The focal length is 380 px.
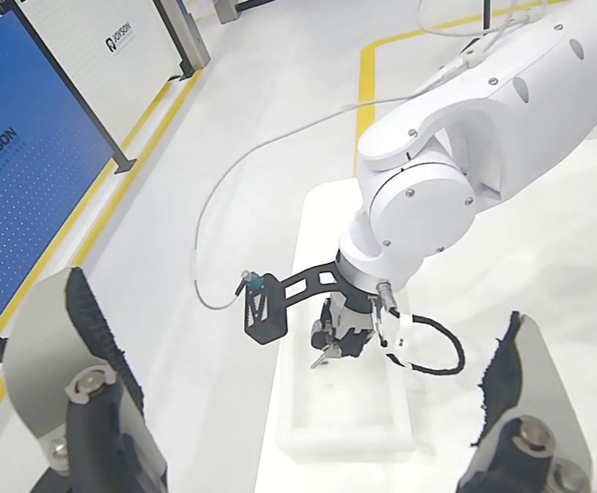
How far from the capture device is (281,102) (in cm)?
272.5

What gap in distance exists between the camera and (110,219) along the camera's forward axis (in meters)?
2.383

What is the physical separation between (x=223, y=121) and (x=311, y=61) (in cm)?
85.2

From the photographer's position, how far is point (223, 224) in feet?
6.398

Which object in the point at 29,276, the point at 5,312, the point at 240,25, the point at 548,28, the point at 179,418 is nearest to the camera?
the point at 548,28

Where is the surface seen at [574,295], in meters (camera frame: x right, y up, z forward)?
(0.369, -0.064, 0.499)

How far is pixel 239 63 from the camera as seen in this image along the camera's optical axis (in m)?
3.597

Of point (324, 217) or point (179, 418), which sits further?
point (179, 418)

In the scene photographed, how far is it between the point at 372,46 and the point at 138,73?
6.018 ft

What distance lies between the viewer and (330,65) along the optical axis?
2.890m

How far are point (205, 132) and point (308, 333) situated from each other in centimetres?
251.2

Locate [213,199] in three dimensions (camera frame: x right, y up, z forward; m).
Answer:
(-0.472, 0.259, 2.150)

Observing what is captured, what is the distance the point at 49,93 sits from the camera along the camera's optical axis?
2.253 metres

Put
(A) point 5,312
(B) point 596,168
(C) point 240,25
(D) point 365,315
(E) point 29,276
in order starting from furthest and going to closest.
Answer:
(C) point 240,25 → (E) point 29,276 → (A) point 5,312 → (B) point 596,168 → (D) point 365,315

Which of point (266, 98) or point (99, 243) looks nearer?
point (99, 243)

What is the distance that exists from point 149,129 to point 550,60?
10.946ft

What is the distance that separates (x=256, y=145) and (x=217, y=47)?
2.388 m

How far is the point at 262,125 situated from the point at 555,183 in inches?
84.65

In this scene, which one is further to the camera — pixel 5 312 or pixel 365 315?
pixel 5 312

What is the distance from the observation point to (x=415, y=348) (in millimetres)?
517

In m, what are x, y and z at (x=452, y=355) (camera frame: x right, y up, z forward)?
(0.205, -0.143, 0.493)

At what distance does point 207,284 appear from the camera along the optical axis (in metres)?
1.671

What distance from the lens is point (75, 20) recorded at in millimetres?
2536
